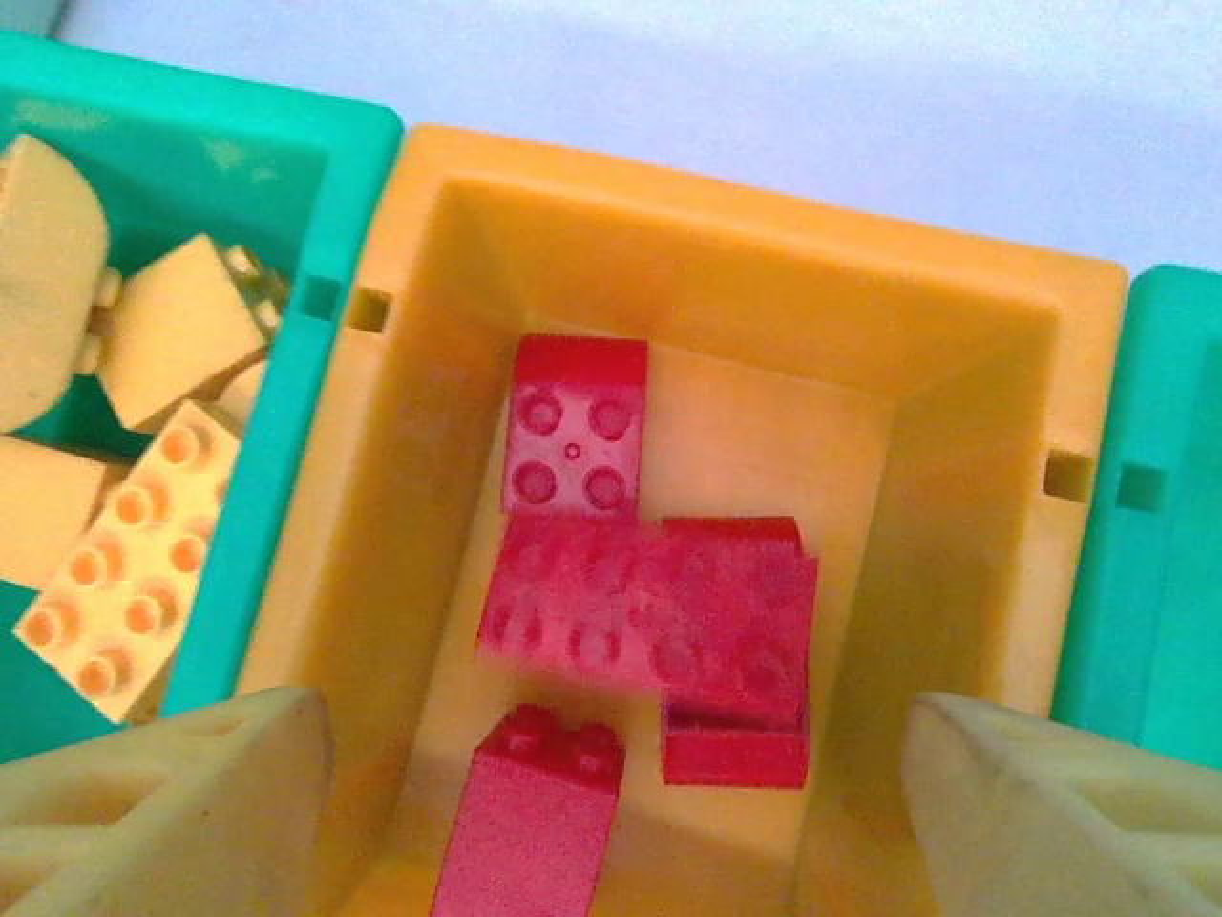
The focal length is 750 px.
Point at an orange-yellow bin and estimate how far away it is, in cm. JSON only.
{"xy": [881, 381], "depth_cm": 17.3}
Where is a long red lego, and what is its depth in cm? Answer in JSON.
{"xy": [541, 793], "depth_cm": 15.4}
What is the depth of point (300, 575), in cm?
11.7
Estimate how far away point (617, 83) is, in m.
0.204
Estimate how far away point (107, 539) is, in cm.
15.9
